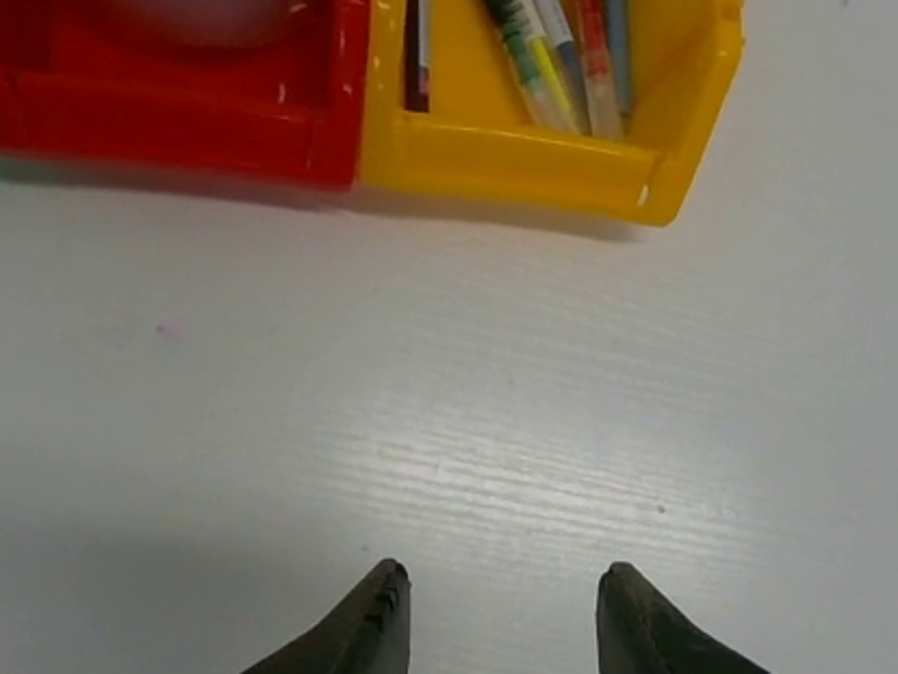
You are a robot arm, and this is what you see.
How far in the gripper's pointing direction does the yellow container @ 476,148 lie beyond the fingertips, in centimeters? Digits only.
=> 18.5
How far in the gripper's pointing direction does the red container @ 57,85 lie beyond the fingertips, in centimeters? Digits only.
=> 17.2
The red container @ 57,85 sits on which side of the fingers, left or right?
=> left
How far must the arm move sideways so the gripper is aligned with the yellow container @ 476,148, in centimeters?
=> left: 0.9
